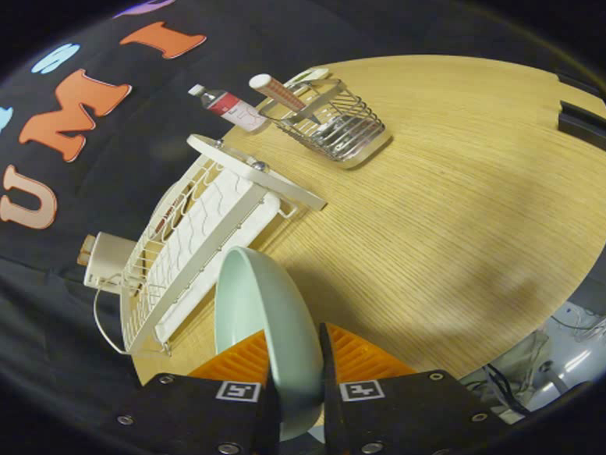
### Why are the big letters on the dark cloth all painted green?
They aren't all green; the large letters there are mostly orange.

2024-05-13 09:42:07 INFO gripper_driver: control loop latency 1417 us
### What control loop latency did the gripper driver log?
The gripper driver logged a control loop latency of 1417 us.

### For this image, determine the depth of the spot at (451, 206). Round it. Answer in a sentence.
The spot at (451, 206) lies at roughly 18 cm from the camera.

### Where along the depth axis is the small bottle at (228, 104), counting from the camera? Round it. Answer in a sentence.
The estimated depth of the small bottle at (228, 104) from the camera is 45 cm.

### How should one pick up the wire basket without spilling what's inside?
Keep it level and lift gently

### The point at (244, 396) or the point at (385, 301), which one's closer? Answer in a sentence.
Of the point at (385, 301) and the point at (244, 396), the one in front from the camera's view is the point at (244, 396).

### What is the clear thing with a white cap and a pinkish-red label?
A plastic bottle

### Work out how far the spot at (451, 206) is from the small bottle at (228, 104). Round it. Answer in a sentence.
Between the spot at (451, 206) and the small bottle at (228, 104), the distance is 46 cm.

